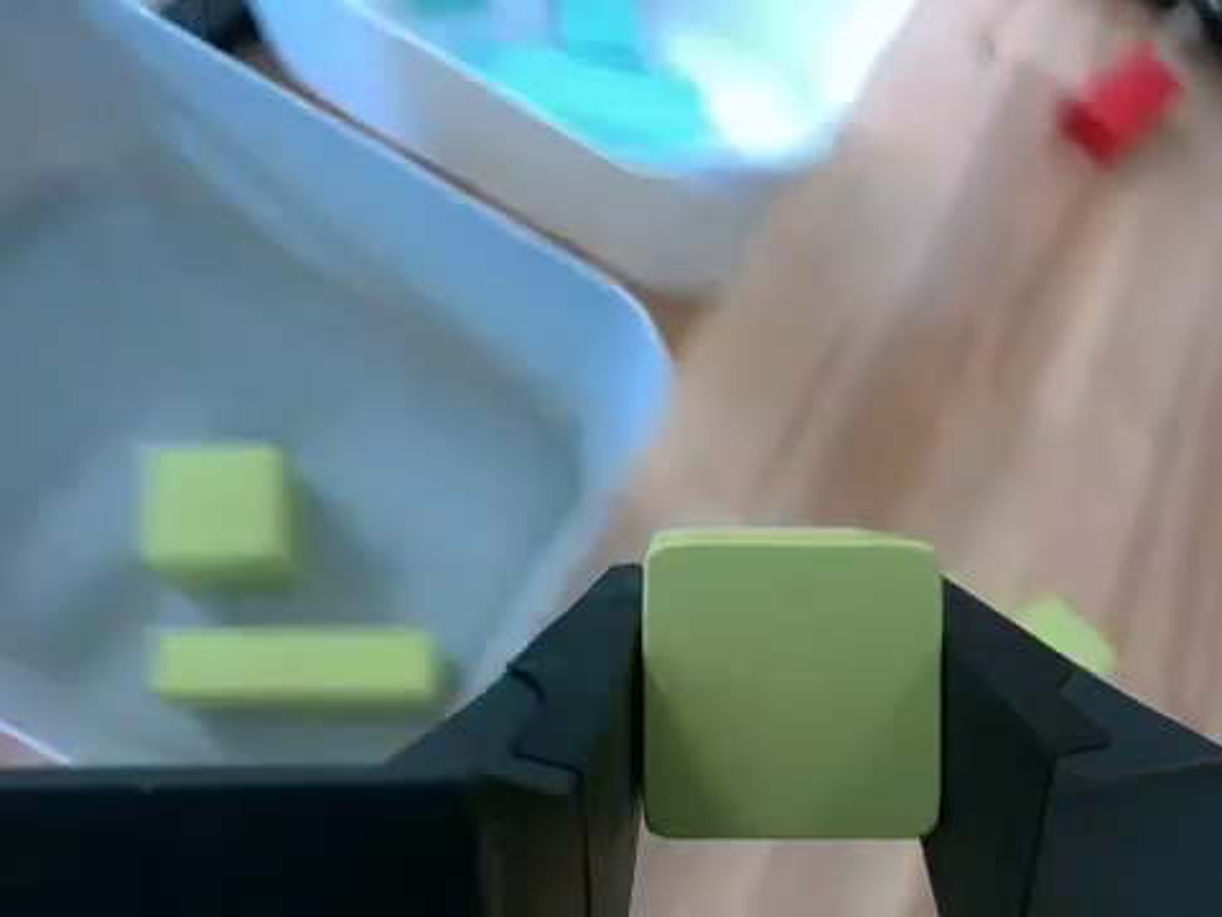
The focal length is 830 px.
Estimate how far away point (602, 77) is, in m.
0.295
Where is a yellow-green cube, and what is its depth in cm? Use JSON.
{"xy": [217, 487], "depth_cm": 20.3}
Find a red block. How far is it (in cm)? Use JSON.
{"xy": [1116, 110], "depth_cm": 36.2}
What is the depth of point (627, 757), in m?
0.082
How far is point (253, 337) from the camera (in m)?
0.246
